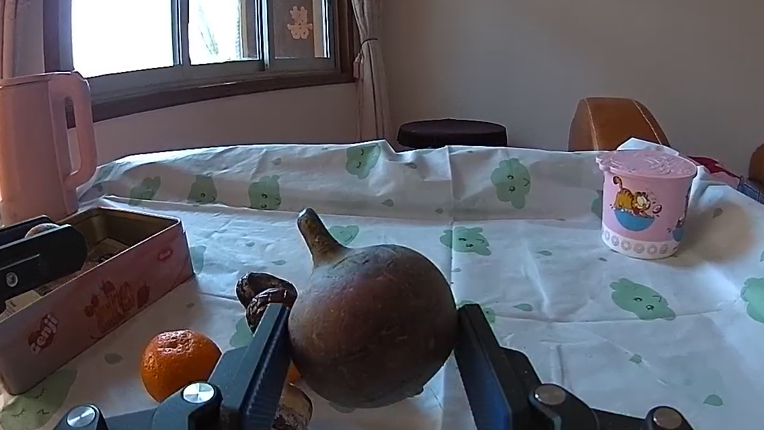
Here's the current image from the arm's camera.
- Work out which of the cartoon mug @ (647, 184) and the large orange @ (181, 358) is closer to the camera. Return JSON.
- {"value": "large orange"}
- Estimate depth: the large brown round fruit @ (371, 327). (in centimetres) Return JSON.
- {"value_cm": 9.4}
- Width across the large brown round fruit @ (371, 327), please. (in centimetres) Return JSON.
- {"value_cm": 4.3}
